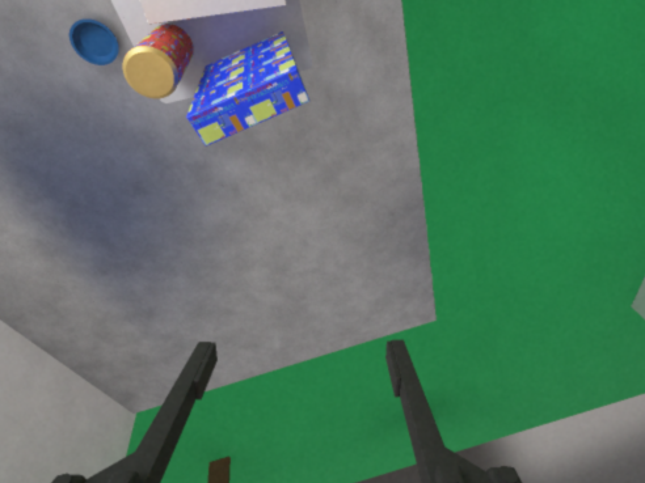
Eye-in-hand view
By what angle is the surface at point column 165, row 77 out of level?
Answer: 1°
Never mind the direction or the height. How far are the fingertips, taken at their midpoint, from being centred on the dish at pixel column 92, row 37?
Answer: 21.2 centimeters
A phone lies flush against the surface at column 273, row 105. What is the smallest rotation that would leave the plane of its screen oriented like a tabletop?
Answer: 0°
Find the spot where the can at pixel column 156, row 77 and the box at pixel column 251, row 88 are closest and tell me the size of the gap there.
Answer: 1.9 centimeters
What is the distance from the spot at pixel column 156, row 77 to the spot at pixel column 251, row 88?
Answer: 10.8 centimeters
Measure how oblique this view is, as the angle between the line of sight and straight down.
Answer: 42°
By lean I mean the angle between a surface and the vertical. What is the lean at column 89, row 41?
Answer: 89°
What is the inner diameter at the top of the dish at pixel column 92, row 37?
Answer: 4.7 centimeters
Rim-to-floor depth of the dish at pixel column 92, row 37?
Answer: 0.9 centimeters
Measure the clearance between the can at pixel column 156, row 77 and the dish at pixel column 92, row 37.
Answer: 3.6 centimeters
